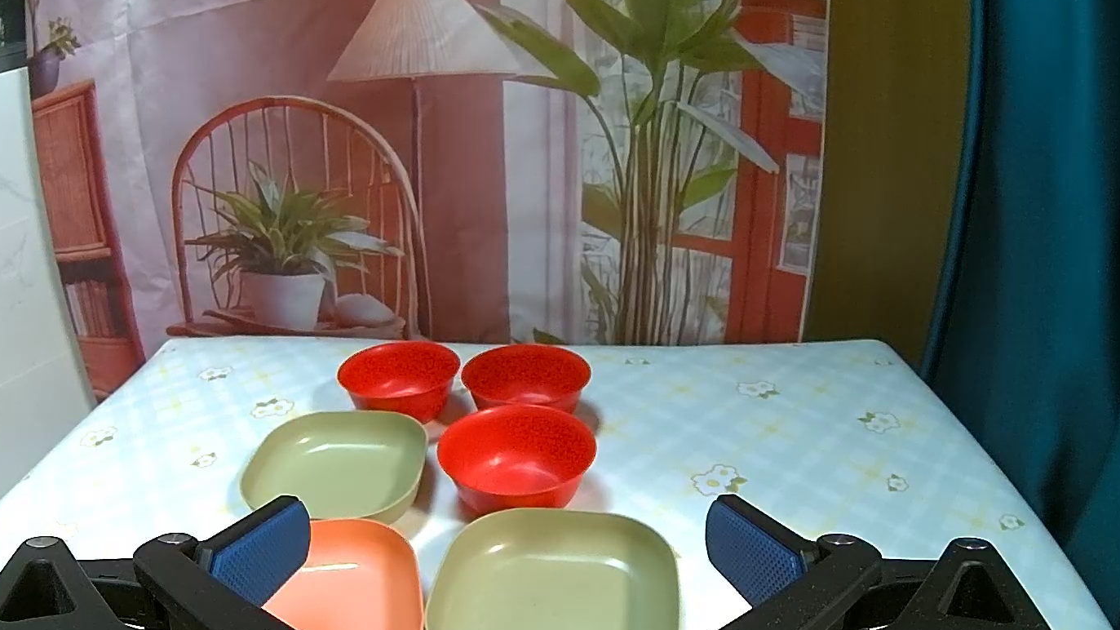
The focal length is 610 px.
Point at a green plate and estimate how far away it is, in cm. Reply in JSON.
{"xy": [348, 465], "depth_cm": 49.8}
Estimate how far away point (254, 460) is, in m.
0.461
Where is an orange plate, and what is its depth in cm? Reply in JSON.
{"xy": [357, 598], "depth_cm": 36.6}
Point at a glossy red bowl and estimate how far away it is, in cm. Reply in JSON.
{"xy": [525, 373], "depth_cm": 59.1}
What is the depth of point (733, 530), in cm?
11.5
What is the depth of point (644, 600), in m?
0.351
